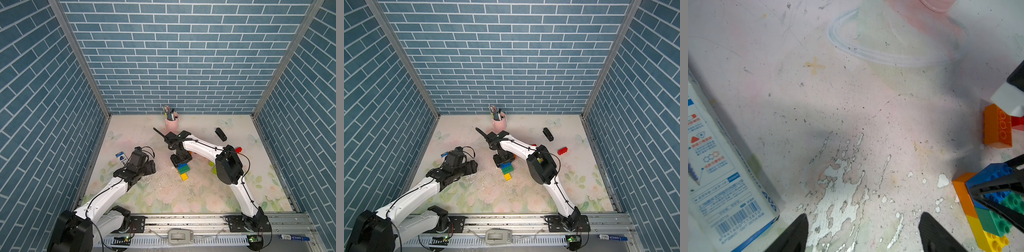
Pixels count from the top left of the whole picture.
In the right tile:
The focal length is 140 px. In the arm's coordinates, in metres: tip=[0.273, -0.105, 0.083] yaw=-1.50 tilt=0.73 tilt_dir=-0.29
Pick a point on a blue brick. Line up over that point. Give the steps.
Blue brick: pixel (988, 174)
Where the gripper would land: (845, 194)
Error right in the picture ≈ 0.178 m
Error up in the picture ≈ 0.018 m
Picture right, in the arm's axes = (cos(yaw), sin(yaw)) = (cos(-1.50), sin(-1.50)) = (0.071, -0.997)
Picture up, in the arm's axes = (-sin(yaw), cos(yaw)) = (0.997, 0.071)
Move = error right · picture right + error up · picture up = 0.178 · (0.071, -0.997) + 0.018 · (0.997, 0.071) = (0.031, -0.176) m
New position = tip + move = (0.273, -0.105) + (0.031, -0.176) = (0.304, -0.281) m
Length of the move = √(0.031² + (-0.176)²) = 0.179 m
Lined up already (within 0.02 m)? 0.179 ≥ 0.02, so no
